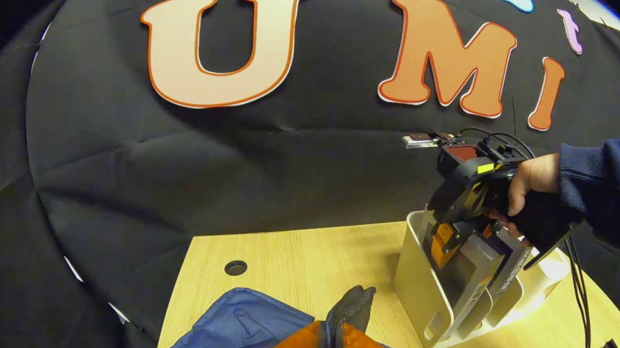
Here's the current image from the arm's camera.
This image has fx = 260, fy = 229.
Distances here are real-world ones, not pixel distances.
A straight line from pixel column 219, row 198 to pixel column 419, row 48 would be 56.4cm long.
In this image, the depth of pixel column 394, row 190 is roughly 61.4cm.
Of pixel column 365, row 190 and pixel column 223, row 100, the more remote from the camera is pixel column 365, row 190.
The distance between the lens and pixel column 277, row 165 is 53.5cm.
